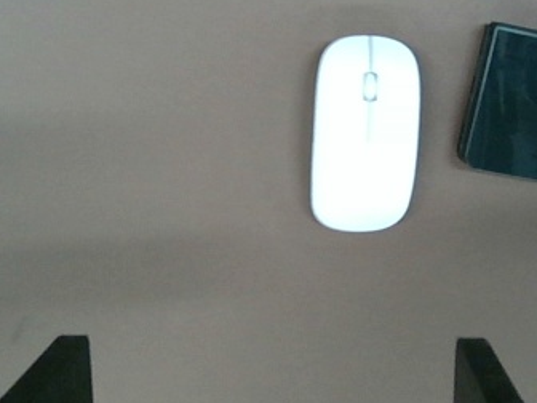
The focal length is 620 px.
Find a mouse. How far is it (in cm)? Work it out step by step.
Location: (368, 74)
Edge pixels: (360, 230), (371, 35)
Size in the image = sqrt((371 - 360)^2 + (230 - 35)^2) = 195 px
Real size: about 10.9 cm
Distance = focal length * real size / size in the image = 620 * 10.9 / 195 = 34.7 cm
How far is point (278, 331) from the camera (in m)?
0.38
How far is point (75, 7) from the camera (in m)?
0.34
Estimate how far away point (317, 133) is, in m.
0.34
